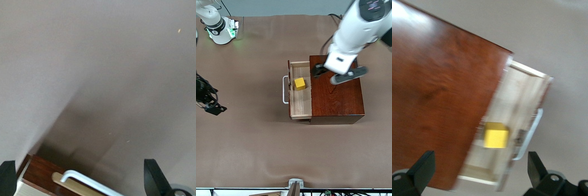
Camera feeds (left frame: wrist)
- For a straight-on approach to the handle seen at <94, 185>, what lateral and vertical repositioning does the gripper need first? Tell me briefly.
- About 12 millimeters to the right and 196 millimeters down.
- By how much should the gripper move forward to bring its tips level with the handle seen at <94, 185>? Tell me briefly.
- 286 millimeters forward.
